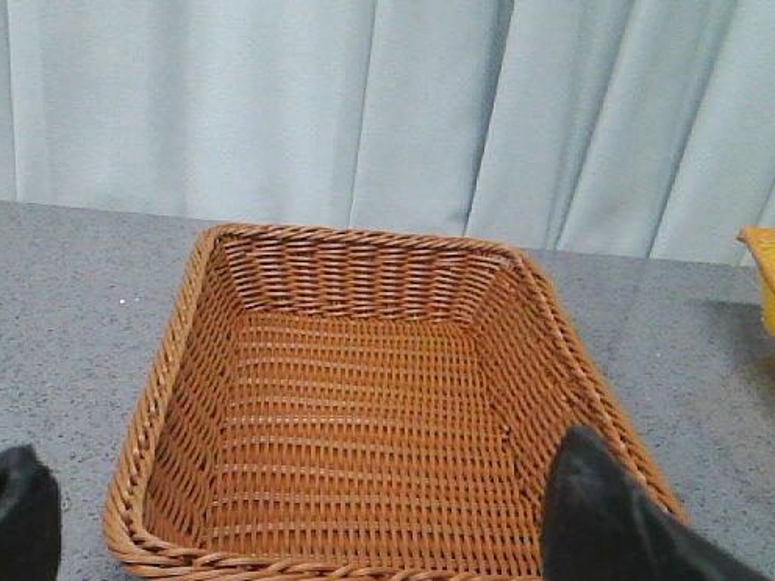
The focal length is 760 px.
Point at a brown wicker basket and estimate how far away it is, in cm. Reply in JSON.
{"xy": [360, 402], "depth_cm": 47.4}
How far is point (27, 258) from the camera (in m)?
0.626
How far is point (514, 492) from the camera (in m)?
0.413
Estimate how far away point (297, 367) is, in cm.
50.5
